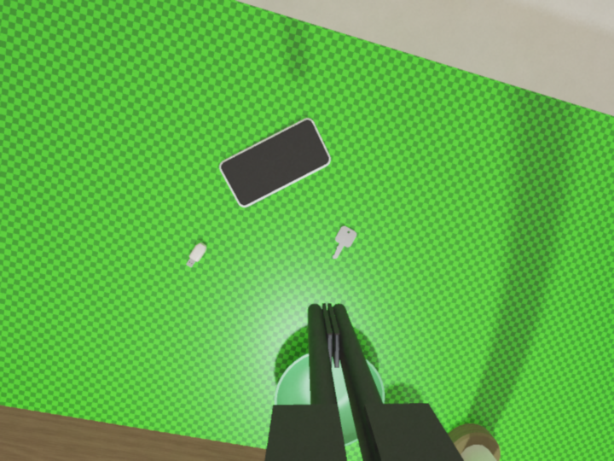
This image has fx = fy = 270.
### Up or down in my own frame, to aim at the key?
Up

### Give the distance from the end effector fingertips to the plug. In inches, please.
10.8 in

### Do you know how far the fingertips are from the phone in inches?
10.2 in

